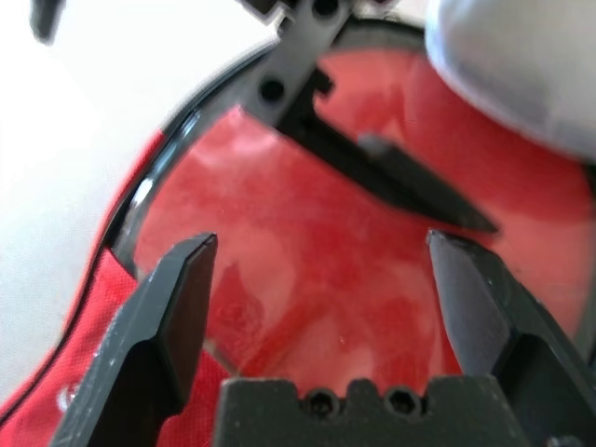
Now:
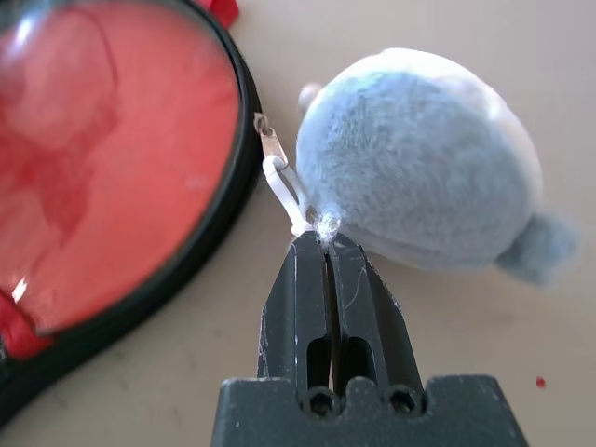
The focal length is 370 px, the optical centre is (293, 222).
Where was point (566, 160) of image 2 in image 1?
out of view
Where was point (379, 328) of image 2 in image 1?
on the gripper
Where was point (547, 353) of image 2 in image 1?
out of view
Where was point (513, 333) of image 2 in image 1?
out of view
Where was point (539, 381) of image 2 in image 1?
out of view
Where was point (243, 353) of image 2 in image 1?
out of view
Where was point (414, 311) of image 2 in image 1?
out of view
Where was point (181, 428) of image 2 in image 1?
out of view
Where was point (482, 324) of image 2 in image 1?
out of view
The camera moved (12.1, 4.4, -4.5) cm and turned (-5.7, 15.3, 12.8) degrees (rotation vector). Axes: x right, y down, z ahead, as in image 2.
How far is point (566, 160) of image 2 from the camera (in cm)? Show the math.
In image 1: out of view, so can't triangulate
Depth ~ 19.0 cm
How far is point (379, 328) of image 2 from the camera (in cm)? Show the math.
In image 1: it moves with the camera, so can't triangulate
Depth ~ 8.2 cm
